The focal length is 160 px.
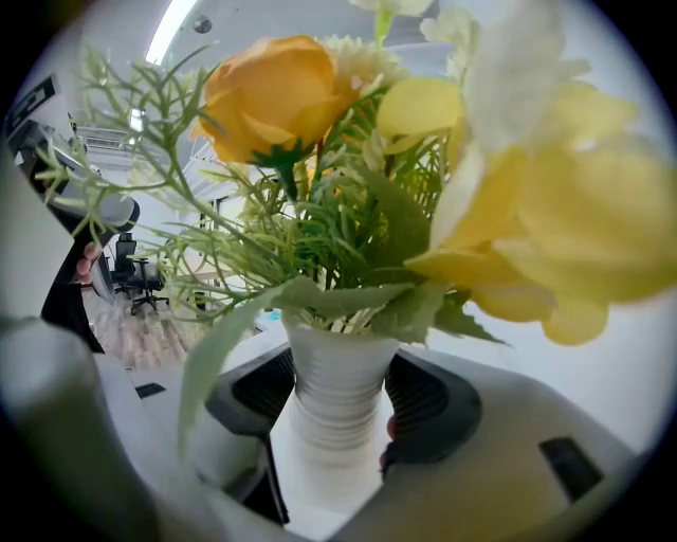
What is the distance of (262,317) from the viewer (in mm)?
1651

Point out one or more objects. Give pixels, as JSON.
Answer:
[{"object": "flowers", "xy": [316, 127]}, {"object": "white ribbed vase", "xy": [336, 398]}]
